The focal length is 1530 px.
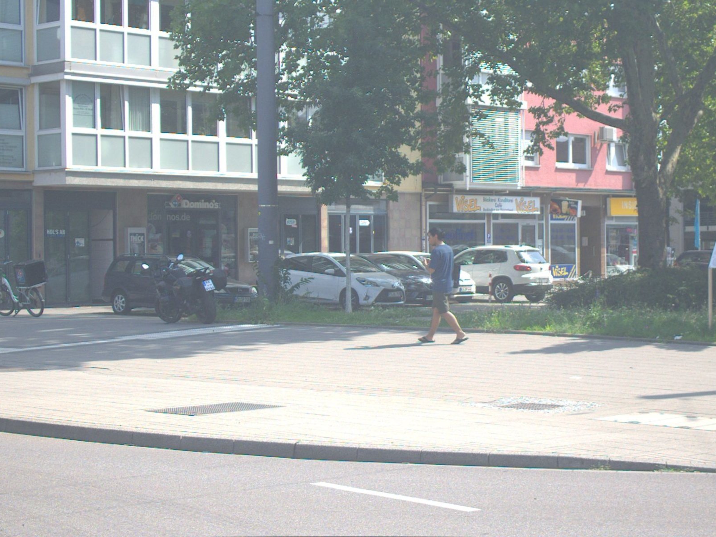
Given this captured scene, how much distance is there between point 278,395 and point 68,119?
84.6ft

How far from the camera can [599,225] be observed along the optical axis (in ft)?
195

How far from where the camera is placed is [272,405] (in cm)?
1429

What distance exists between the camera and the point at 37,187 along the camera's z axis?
3953 centimetres

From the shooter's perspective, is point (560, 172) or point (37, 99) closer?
point (37, 99)

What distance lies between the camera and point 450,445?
1152 centimetres

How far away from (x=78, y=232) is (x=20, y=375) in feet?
75.7

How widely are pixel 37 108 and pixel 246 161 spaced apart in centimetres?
632

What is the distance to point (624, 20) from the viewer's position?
31155 mm

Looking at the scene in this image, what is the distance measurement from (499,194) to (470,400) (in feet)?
126

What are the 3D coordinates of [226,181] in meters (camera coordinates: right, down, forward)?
(-3.63, -2.40, 42.34)

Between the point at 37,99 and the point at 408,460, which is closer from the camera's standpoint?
the point at 408,460

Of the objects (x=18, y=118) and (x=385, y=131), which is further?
(x=18, y=118)

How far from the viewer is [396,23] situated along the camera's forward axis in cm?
3202

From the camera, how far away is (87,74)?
127 feet

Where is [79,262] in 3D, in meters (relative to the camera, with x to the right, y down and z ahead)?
(-7.39, -0.16, 40.54)

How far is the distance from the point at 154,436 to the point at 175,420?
0.61 metres

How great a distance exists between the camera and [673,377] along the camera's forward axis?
17.2 metres

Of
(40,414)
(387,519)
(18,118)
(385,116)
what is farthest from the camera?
(18,118)

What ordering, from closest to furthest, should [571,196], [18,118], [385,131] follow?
[385,131]
[18,118]
[571,196]

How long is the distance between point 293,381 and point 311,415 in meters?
4.06

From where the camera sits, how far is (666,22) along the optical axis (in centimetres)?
3791

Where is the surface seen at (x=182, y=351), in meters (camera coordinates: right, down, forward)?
(-2.42, 1.14, 21.13)
